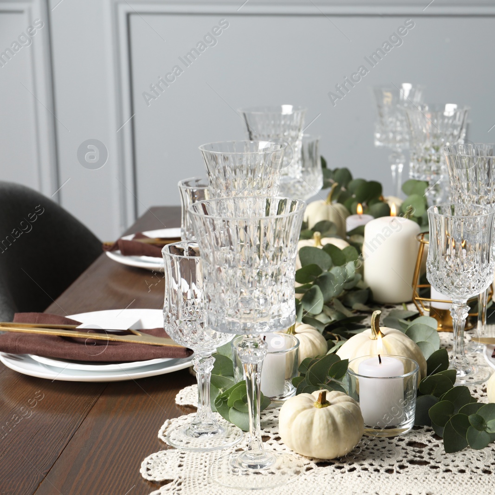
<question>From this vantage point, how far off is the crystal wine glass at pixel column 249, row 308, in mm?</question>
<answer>886 mm</answer>
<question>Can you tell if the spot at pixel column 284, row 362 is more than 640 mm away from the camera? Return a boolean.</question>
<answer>true</answer>
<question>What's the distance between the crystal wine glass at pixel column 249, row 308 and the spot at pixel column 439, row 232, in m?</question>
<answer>0.253 m</answer>
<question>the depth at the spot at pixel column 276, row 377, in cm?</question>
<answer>102.3 cm</answer>
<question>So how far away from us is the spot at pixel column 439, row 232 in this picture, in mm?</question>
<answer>1067 mm</answer>
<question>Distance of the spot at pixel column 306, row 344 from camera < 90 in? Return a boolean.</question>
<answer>true</answer>
